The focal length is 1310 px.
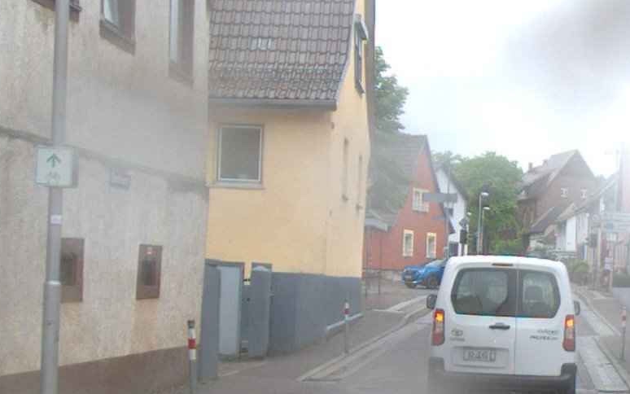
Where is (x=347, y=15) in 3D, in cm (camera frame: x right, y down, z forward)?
(70, -358, 2781)

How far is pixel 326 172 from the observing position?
2626 cm

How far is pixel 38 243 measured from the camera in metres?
11.9

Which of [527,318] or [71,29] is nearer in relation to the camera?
[71,29]

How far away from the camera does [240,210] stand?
26.4 metres

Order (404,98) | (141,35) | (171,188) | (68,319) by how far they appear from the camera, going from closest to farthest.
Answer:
(68,319), (141,35), (171,188), (404,98)

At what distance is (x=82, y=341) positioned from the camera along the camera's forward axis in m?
13.0

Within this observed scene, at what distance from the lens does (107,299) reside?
13.6 meters

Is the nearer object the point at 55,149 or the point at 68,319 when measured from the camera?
the point at 55,149

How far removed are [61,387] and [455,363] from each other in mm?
5251

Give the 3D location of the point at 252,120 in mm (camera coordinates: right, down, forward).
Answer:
(-1197, -1429, 26518)

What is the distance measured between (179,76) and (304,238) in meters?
10.5

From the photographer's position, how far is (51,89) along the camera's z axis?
1211 cm

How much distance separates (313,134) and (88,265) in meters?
13.6

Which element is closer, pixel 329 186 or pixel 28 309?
pixel 28 309

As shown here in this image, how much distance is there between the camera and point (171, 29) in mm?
15669

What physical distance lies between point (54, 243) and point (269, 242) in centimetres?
1530

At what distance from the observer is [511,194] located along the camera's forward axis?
49.1 feet

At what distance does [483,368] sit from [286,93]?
40.3ft

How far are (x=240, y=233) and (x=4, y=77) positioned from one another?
15.4m

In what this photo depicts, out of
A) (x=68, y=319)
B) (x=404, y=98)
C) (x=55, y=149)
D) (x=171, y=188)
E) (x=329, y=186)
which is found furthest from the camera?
(x=404, y=98)

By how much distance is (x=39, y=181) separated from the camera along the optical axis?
1144 centimetres

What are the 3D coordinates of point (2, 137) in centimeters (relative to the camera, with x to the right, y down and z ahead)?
(-244, -43, 1096)
